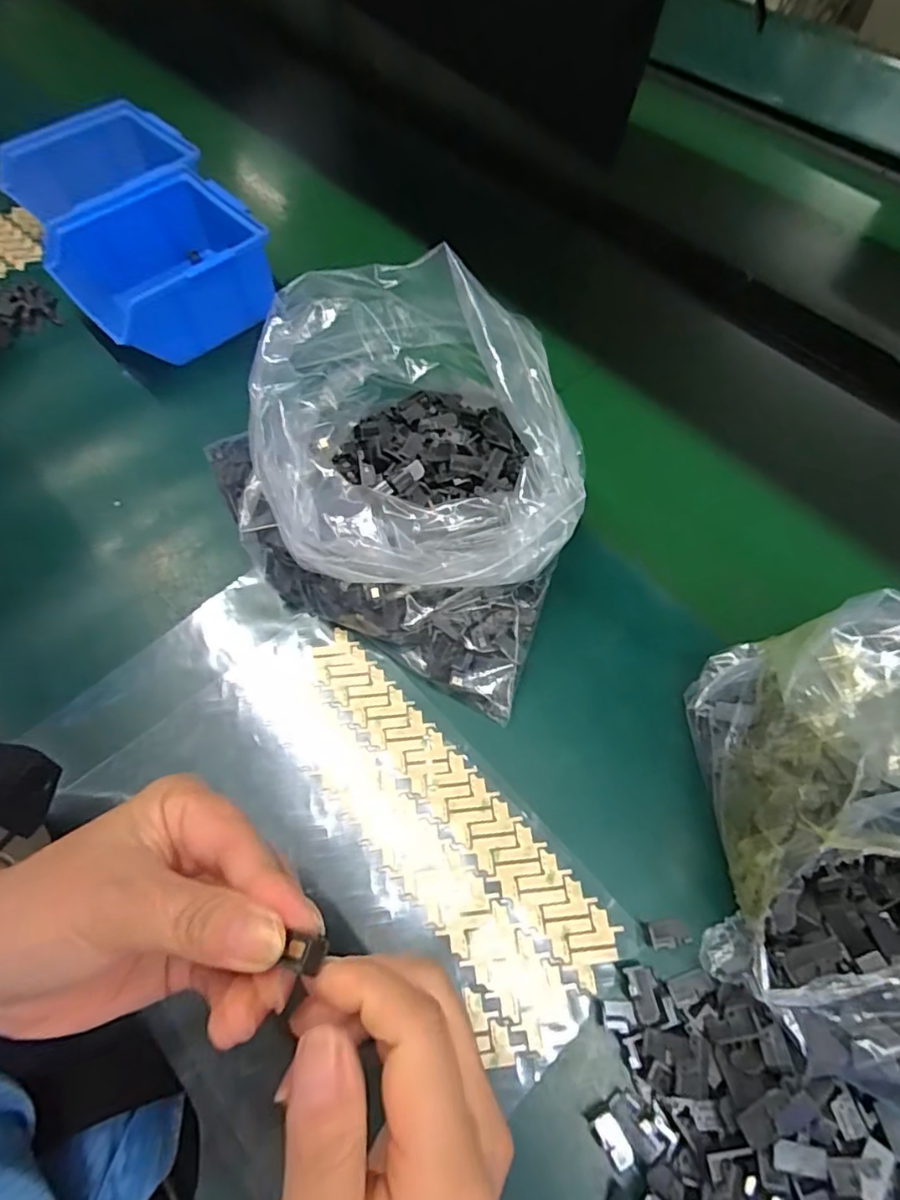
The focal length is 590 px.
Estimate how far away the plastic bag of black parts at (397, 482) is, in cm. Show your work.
Endpoints: (449, 249), (294, 610)
True size ≈ 22.6 cm
Size in pixels = √((449 − 294)² + (610 − 249)²) = 393 px
Depth = focal length × true size / size in pixels = 590 × 22.6 / 393 = 33.9 cm
